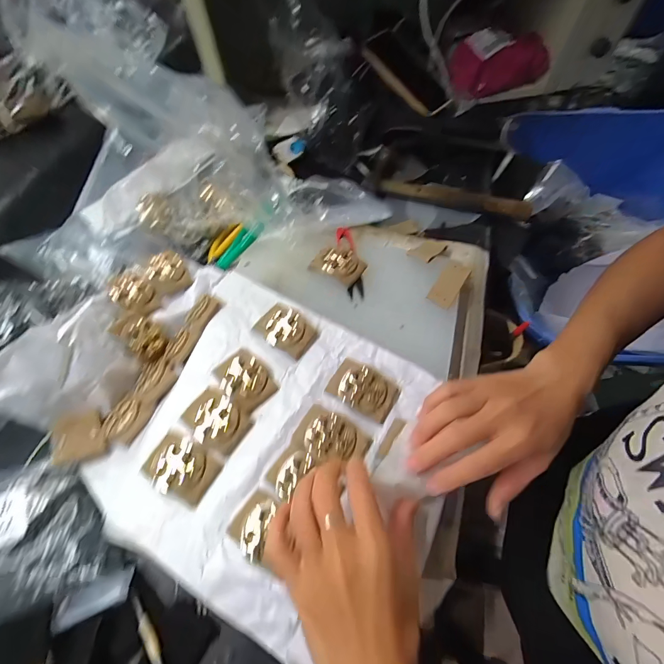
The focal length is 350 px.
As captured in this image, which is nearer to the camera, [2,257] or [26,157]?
[2,257]

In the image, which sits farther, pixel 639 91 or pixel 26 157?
pixel 639 91

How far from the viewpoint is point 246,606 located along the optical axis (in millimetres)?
272

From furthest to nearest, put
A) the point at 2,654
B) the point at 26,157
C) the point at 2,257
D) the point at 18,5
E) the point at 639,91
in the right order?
the point at 639,91 → the point at 18,5 → the point at 26,157 → the point at 2,257 → the point at 2,654

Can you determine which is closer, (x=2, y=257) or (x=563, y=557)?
(x=563, y=557)

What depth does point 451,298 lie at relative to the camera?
38.9 centimetres

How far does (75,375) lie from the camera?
357mm

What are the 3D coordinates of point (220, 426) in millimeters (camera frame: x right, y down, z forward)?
(-100, 84, 319)

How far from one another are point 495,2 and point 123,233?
30.38 inches

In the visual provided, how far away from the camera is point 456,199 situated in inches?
20.14

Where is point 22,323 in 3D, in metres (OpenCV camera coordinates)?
(-0.300, -0.008, 0.344)

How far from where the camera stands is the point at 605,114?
73.7cm

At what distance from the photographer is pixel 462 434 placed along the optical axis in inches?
10.50

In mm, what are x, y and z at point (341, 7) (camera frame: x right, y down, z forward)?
(14, -459, 501)

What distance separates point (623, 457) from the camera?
240 mm

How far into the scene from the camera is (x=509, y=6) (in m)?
0.697

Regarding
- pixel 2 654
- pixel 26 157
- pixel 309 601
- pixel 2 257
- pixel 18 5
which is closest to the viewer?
pixel 309 601

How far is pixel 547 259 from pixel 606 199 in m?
0.163

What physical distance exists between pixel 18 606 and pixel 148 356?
0.225 m

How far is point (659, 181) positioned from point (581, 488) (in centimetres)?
86.3

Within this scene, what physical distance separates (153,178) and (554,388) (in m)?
0.517

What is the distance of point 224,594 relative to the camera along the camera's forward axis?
0.894ft

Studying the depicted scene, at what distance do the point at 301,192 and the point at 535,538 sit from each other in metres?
0.461
